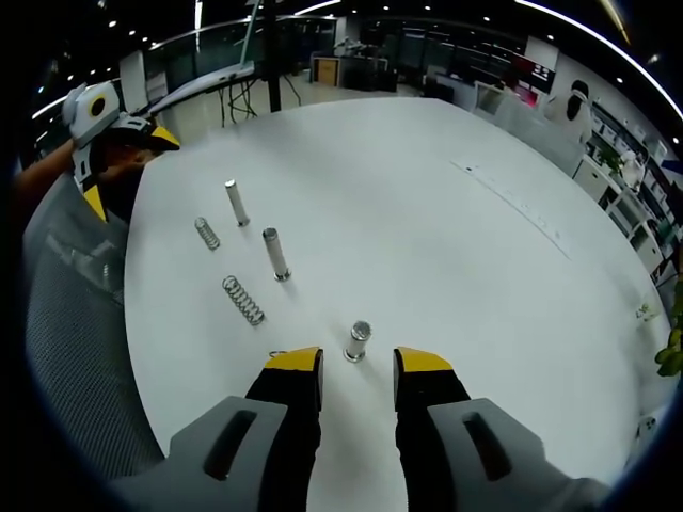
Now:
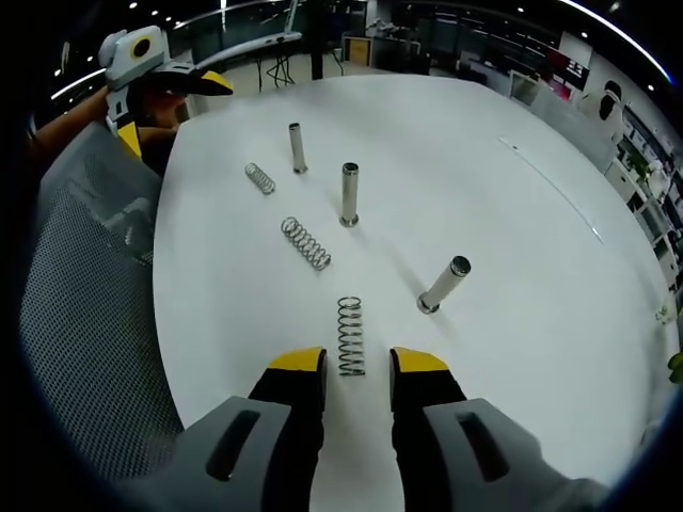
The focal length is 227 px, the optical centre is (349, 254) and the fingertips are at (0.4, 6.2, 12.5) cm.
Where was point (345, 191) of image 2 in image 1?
[270, 254]
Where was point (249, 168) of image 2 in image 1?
[198, 221]
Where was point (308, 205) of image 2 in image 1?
[248, 259]
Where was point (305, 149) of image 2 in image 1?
[246, 203]
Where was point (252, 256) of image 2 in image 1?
[200, 311]
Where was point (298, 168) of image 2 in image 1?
[241, 220]
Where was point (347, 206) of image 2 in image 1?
[276, 265]
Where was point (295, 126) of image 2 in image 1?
[231, 185]
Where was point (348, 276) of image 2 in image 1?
[280, 330]
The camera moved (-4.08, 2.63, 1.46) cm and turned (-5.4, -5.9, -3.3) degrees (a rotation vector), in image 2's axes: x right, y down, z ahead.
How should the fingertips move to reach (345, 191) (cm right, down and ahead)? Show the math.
Match in image 1: (270, 254)
Lens distortion: small
Corrected for the turn = (270, 254) rotated by (5.4, 5.9, 3.3) degrees = (296, 229)
Shift in x = 296 − 345 = -49 px
Pixels from centre = 296 − 349 = -53 px
Depth = (focal length × move right − pixels from centre × move ahead) ÷ shift = (227 × (-4.08) − (-53) × 1.46) ÷ (-49) = (-926.16 − (-77.38)) ÷ (-49) = -848.78 ÷ (-49) = 17.3 cm
Right of the camera = (x − centre x) × depth ÷ focal length = (345 − 349) × 17.3 ÷ 227 = -0.3 cm
Down from the camera = (y − centre y) × depth ÷ focal length = (191 − 254) × 17.3 ÷ 227 = -4.8 cm
Offset = (right, down, depth) − fingertips = (-0.3, -4.8, 17.3) − (0.4, 6.2, 12.5) = (-0.7, -11.0, 4.8) cm
If I closed now, would that point be between the fingertips? no
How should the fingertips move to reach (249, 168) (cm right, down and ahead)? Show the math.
Match in image 1: (198, 221)
Lens distortion: too large to triangulate
Depth ≈ 23.4 cm
Right of the camera ≈ -11.8 cm
Down from the camera ≈ -10.1 cm
Offset = (right, down, depth) − fingertips = (-11.8, -10.1, 23.4) − (0.4, 6.2, 12.5) = (-12.2, -16.3, 10.9) cm
If I closed now, would that point be between the fingertips? no
